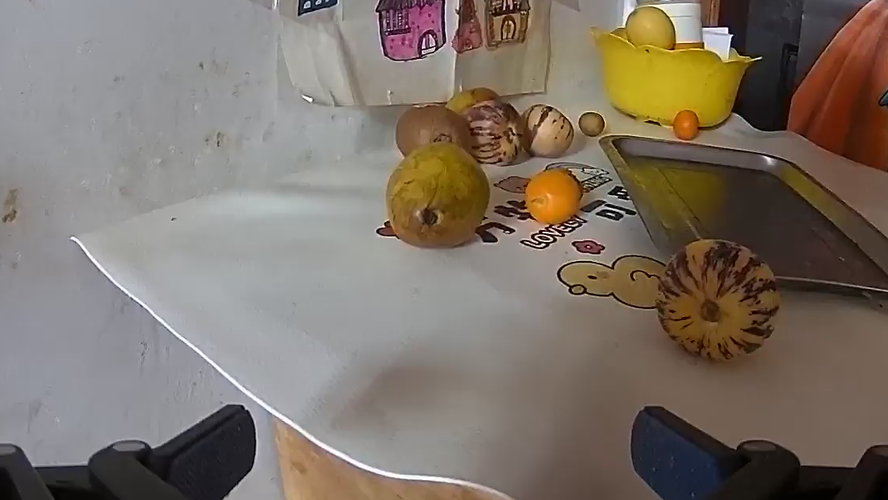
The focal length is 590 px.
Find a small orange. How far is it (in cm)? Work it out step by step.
Location: (555, 195)
Edge pixels: (525, 196), (582, 196)
Span in the image = 582 - 525 = 57 px
Real span ≈ 3.6 cm
Distance = focal length · real span / span in the image = 590 · 3.6 / 57 = 37.3 cm
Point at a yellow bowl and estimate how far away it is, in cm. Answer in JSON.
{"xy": [652, 83], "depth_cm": 61.8}
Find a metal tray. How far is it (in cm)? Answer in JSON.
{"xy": [691, 192], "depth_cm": 44.5}
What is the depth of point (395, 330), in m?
0.246
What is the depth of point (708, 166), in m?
0.514
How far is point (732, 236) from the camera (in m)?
0.363
